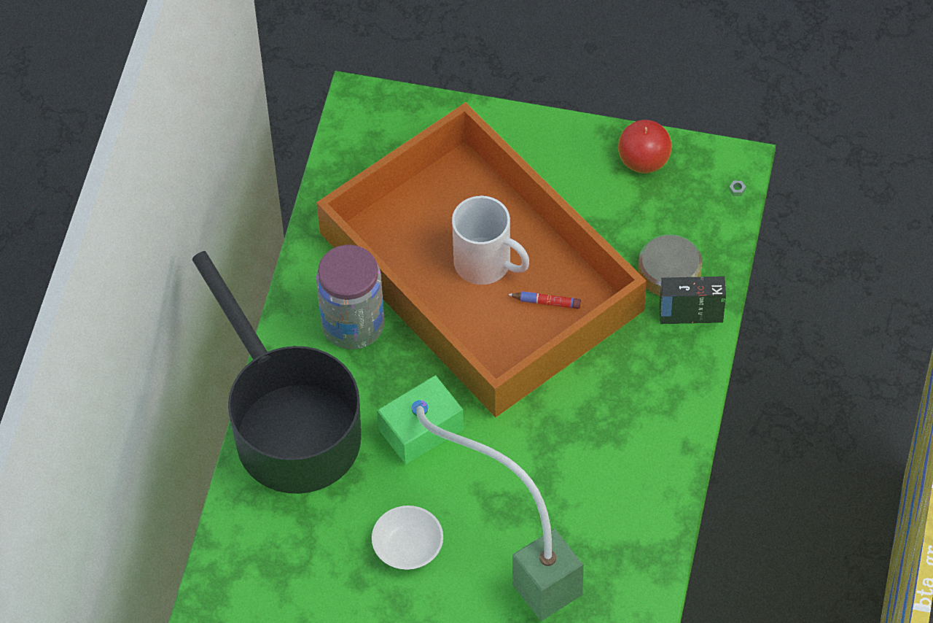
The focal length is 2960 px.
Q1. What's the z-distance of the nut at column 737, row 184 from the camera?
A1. 4.09 metres

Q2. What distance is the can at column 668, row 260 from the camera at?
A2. 3.99 metres

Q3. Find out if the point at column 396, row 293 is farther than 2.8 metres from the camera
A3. Yep

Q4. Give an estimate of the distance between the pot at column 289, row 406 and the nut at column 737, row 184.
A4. 0.70 metres

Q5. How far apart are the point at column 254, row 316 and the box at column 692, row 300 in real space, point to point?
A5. 0.86 metres

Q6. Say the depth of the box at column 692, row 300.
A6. 3.93 metres

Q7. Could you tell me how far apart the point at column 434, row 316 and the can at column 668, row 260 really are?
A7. 0.33 metres

